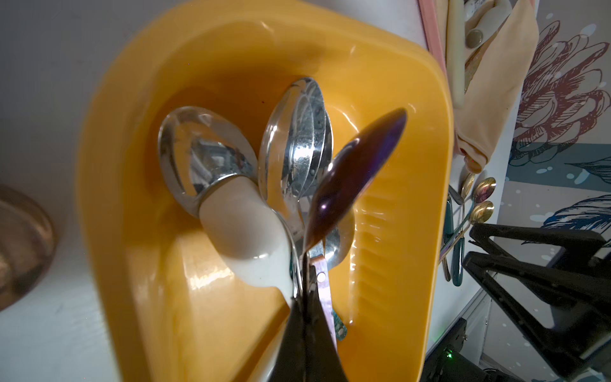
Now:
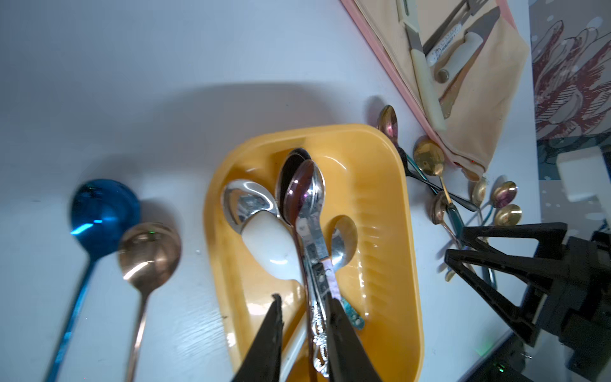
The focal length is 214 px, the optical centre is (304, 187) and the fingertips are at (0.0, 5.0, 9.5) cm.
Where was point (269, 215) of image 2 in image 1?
[250, 184]
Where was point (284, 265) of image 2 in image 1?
[264, 267]
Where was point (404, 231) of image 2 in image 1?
[434, 226]
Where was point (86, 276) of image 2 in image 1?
out of view
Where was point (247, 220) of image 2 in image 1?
[210, 190]
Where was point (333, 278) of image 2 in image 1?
[326, 282]
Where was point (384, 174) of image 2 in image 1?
[423, 147]
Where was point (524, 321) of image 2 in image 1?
[567, 352]
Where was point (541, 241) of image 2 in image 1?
[570, 250]
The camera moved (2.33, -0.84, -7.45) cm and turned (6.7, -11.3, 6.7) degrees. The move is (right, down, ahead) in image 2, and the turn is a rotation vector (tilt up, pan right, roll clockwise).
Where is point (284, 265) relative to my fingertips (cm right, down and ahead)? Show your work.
Match in image 1: (264, 267)
Lens distortion: small
Corrected for the turn = (264, 267) rotated by (-6.7, 11.3, -6.7) degrees = (317, 298)
Disparity in x = 317 - 284 = 33 px
Pixels from centre = 317 - 304 = 13 px
Depth = (focal length * move right - pixels from centre * move ahead) / disparity = (214 * 2.33 - 13 * (-7.45)) / 33 = (498.62 - (-96.85)) / 33 = 595.47 / 33 = 18.0 cm
Right of the camera ~ -1.7 cm
Down from the camera ~ 6.2 cm
From the fingertips = (right, down, depth) - fingertips = (-1.7, 6.2, 18.0) - (0.0, 5.0, 9.5) = (-1.7, 1.2, 8.5) cm
Is that point where the fingertips would close? no
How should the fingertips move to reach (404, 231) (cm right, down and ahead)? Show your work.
Match in image 1: (434, 226)
Lens distortion: small
Corrected for the turn = (434, 226) rotated by (-6.7, 11.3, -6.7) degrees = (512, 240)
Disparity in x = 512 - 404 = 108 px
Pixels from centre = 512 - 304 = 208 px
Depth = (focal length * move right - pixels from centre * move ahead) / disparity = (214 * 2.33 - 208 * (-7.45)) / 108 = (498.62 - (-1549.6)) / 108 = 2048.22 / 108 = 19.0 cm
Right of the camera ~ 8.9 cm
Down from the camera ~ 3.7 cm
From the fingertips = (right, down, depth) - fingertips = (8.9, 3.7, 19.0) - (0.0, 5.0, 9.5) = (8.9, -1.3, 9.5) cm
Is that point where the fingertips would close? no
